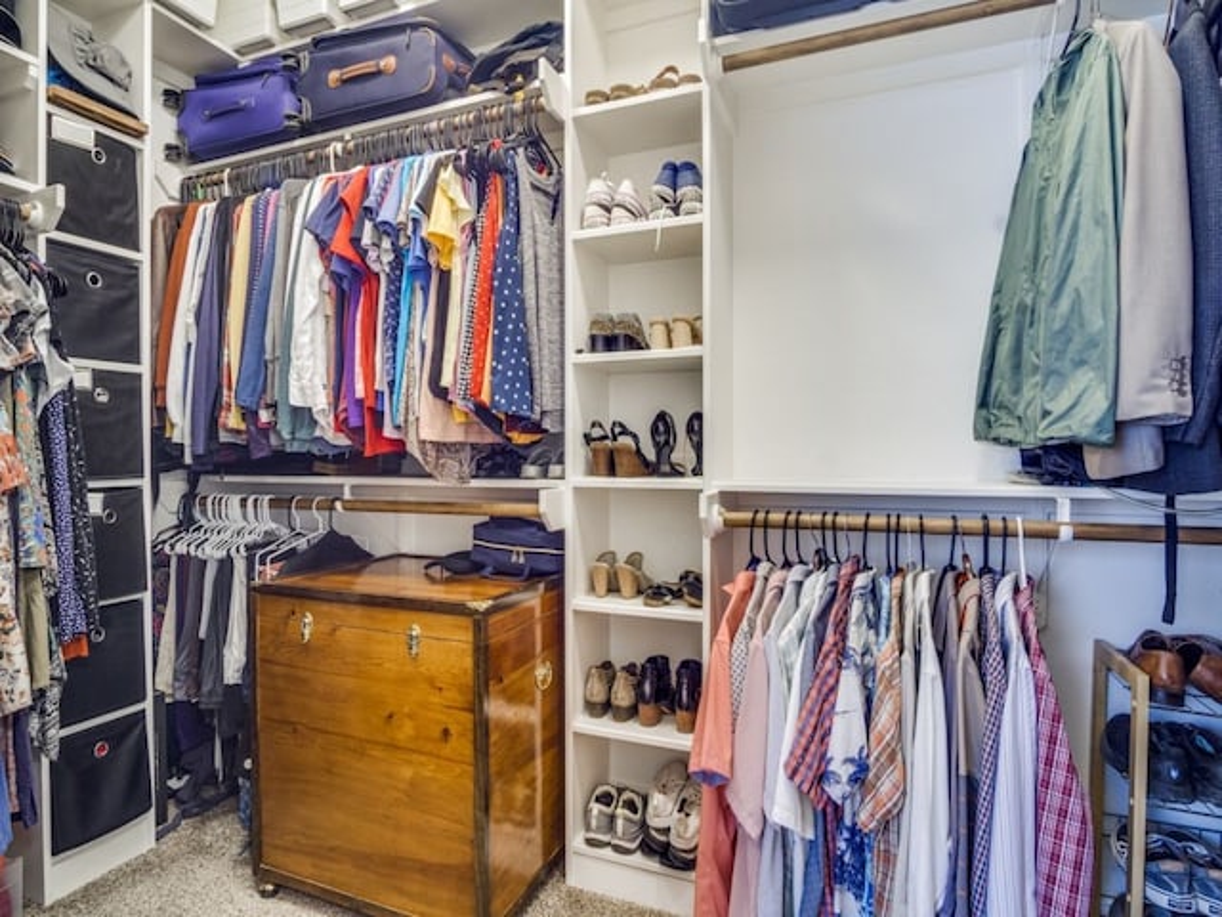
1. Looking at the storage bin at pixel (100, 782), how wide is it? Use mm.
Something like 258mm.
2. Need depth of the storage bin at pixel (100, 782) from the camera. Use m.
1.979m.
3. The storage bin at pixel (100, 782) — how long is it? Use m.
I'd say 0.409m.
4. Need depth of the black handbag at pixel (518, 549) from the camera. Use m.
Looks like 1.971m.
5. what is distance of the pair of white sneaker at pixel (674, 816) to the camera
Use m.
It's 1.871m away.
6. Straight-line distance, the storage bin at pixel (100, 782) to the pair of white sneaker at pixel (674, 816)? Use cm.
Somewhere around 144.5cm.
